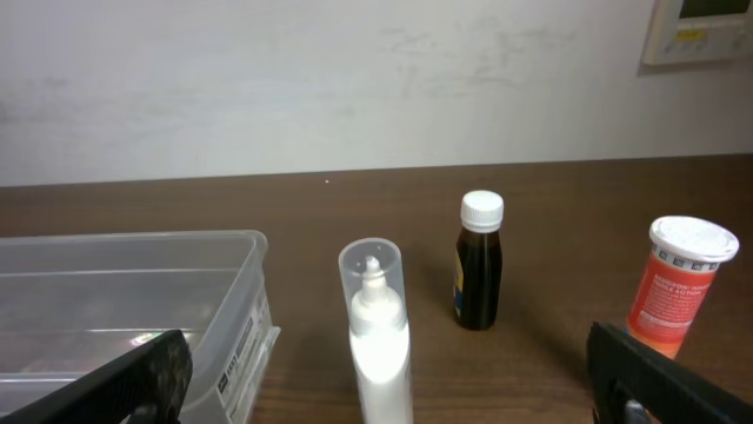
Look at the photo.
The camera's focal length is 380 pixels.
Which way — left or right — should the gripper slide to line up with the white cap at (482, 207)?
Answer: right
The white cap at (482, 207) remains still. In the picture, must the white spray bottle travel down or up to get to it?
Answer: up
